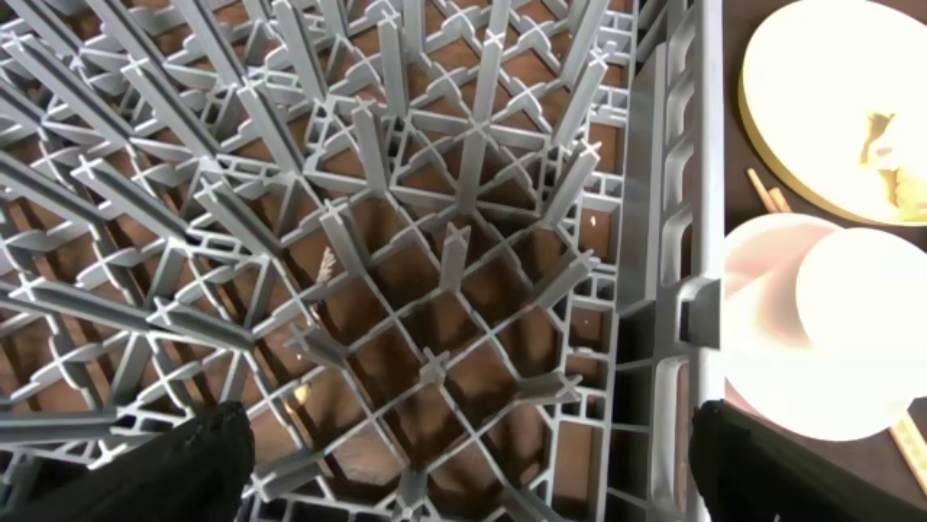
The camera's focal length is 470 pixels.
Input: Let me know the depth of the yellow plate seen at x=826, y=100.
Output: ~33.4 centimetres
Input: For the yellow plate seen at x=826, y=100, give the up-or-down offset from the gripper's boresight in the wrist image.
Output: 2.9 centimetres up
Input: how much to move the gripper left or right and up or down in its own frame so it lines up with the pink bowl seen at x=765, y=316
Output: 14.6 centimetres to the right, 5.2 centimetres down
